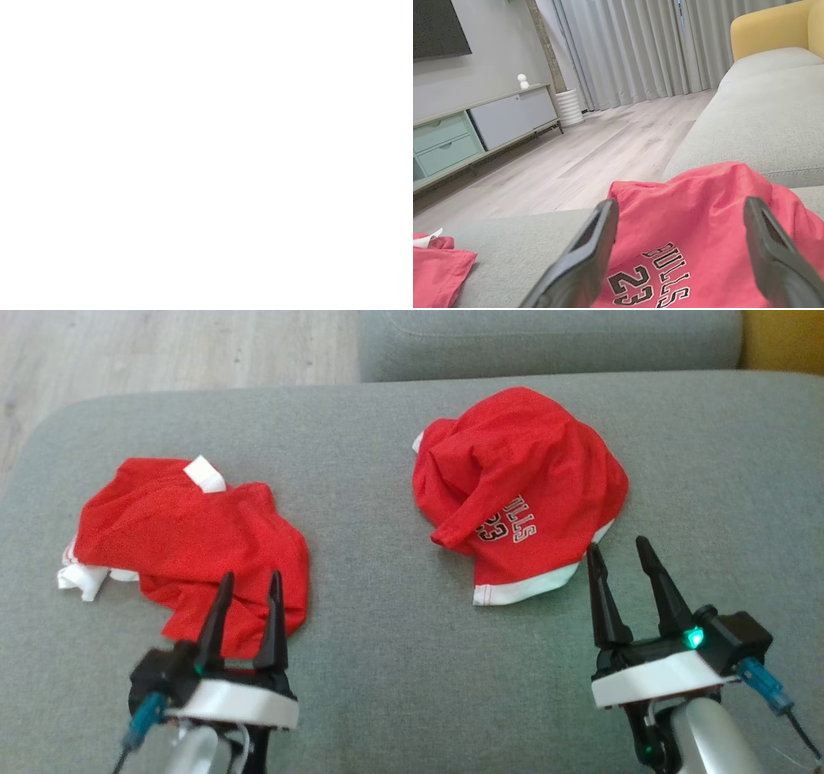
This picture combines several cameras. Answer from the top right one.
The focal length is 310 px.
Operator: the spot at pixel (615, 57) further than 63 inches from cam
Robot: yes
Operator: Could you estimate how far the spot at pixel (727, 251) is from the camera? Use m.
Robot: 0.213 metres
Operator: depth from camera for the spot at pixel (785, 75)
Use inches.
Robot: 45.4 inches
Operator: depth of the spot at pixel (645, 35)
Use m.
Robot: 3.676 metres
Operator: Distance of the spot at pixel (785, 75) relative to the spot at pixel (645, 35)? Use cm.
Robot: 274.2 centimetres
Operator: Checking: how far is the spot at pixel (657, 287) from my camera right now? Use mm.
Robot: 221 millimetres
